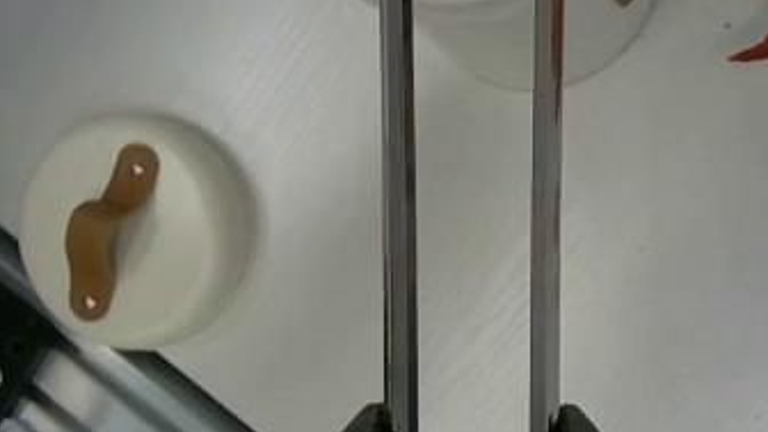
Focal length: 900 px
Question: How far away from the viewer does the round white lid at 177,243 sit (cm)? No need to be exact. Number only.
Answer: 39

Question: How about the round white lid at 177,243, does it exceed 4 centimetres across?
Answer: yes

